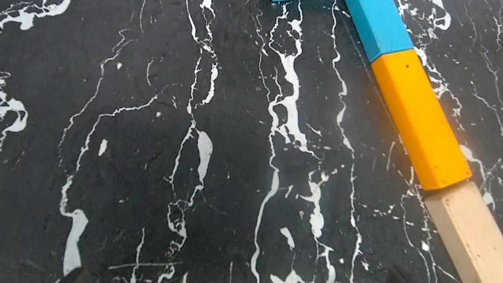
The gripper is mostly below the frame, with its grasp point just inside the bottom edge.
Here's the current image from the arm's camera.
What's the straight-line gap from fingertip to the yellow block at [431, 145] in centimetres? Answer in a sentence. The fingertips are 15.4 centimetres from the yellow block at [431, 145].
